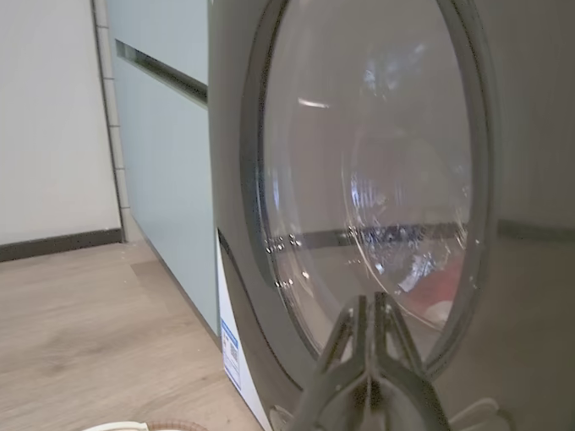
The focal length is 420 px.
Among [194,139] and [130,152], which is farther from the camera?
[130,152]

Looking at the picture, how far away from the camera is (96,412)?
0.713 metres

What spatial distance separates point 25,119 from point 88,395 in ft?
2.163

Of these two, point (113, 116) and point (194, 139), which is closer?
point (194, 139)

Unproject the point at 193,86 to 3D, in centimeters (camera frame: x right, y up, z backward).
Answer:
(-12.5, 17.5, -60.5)

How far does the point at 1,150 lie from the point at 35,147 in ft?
0.221

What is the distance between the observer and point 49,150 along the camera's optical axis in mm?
1112

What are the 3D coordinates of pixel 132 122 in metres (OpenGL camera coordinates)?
(-0.328, 0.200, -0.973)

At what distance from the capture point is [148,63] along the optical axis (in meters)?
0.822

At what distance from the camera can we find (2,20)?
957mm

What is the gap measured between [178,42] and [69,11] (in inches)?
21.81

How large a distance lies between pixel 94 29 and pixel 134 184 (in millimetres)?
361

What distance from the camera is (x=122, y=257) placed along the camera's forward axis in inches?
46.63

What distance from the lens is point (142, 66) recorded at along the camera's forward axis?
0.836m

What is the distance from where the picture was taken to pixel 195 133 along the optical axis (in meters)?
0.621

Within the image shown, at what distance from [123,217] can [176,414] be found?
0.705 metres

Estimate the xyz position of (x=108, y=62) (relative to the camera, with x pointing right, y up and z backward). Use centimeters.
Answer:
(-41.5, 35.9, -107.8)

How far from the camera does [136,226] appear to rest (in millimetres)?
1262

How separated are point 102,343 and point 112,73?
2.047ft

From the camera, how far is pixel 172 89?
2.268 feet
